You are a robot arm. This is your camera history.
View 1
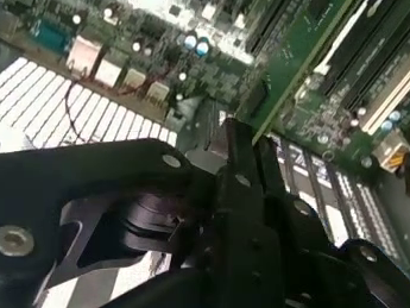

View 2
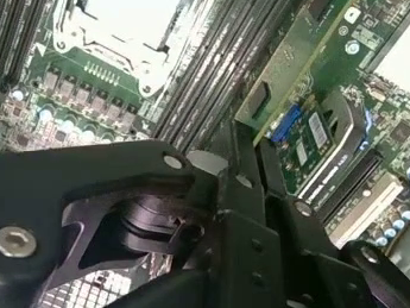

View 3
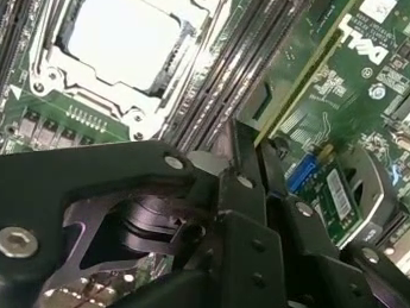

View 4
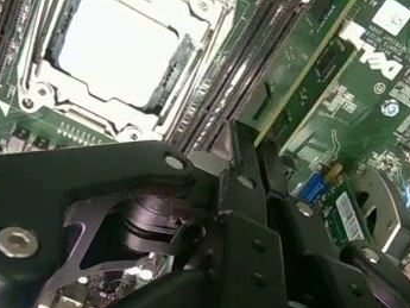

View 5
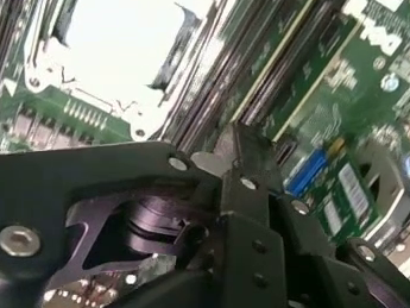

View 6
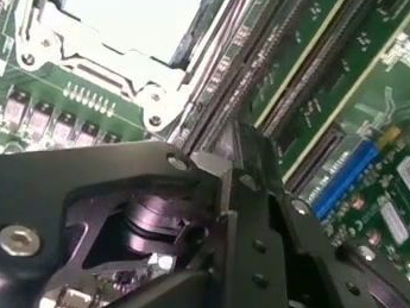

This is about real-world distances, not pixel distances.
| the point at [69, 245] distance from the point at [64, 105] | 12 cm. |
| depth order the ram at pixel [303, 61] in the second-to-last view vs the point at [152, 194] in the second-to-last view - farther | The ram at pixel [303, 61] in the second-to-last view. |
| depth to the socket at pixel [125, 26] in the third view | 22 cm. |
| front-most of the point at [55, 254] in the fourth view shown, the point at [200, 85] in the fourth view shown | The point at [55, 254] in the fourth view shown. |
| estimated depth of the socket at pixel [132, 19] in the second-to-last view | 21 cm. |
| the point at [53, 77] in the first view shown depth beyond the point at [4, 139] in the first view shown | 8 cm. |
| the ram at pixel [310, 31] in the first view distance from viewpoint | 16 cm. |
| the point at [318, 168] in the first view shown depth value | 35 cm. |
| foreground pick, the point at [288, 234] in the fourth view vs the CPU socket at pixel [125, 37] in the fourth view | The point at [288, 234] in the fourth view. |
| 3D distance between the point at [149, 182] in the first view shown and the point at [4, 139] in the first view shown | 13 cm. |
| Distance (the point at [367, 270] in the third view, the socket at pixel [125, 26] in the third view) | 16 cm. |
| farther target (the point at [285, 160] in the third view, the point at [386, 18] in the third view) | The point at [285, 160] in the third view. |
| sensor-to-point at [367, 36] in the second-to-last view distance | 21 cm. |
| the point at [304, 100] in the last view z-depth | 19 cm. |
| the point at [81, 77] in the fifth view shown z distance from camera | 22 cm. |
